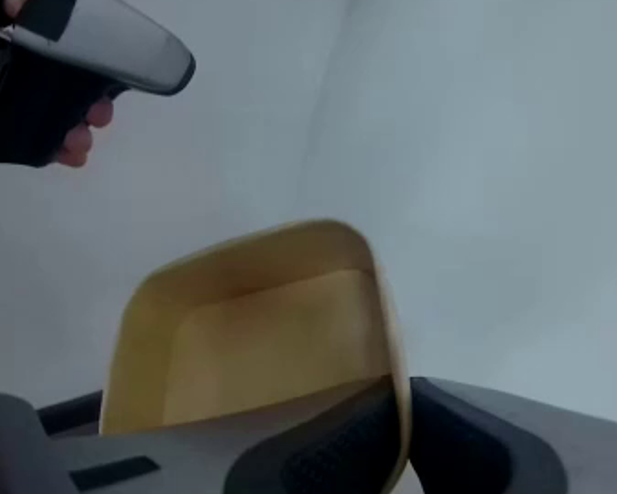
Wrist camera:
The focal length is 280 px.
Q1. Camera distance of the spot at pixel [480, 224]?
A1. Roughly 6.8 inches from the viewpoint.

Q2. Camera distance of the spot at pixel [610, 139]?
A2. Roughly 3.5 inches from the viewpoint.

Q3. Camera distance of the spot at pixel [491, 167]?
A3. Roughly 6.3 inches from the viewpoint.

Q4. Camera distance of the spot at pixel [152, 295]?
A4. Roughly 7.2 inches from the viewpoint.

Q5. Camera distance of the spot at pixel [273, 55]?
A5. Roughly 11.8 inches from the viewpoint.

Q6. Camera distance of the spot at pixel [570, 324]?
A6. Roughly 4.8 inches from the viewpoint.

